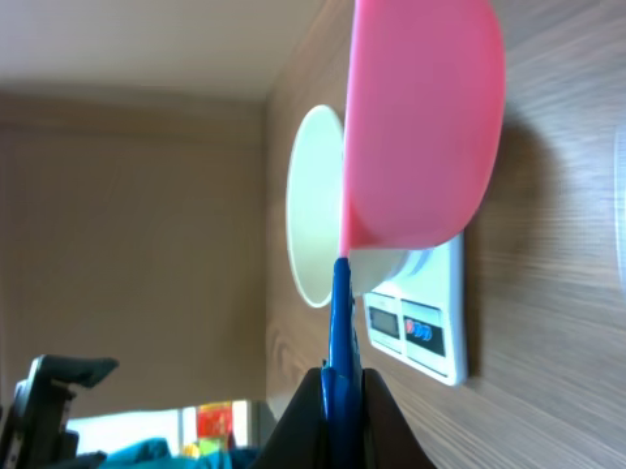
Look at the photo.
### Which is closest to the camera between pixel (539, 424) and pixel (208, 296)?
Pixel (539, 424) sits closer.

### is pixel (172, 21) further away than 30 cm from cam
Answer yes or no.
yes

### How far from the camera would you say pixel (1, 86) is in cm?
About 96.7 cm.

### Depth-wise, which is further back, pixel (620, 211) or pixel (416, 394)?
Pixel (416, 394), it's more distant.

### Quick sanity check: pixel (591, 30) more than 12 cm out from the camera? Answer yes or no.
yes

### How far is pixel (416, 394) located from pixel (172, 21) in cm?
I get 68.3 cm.

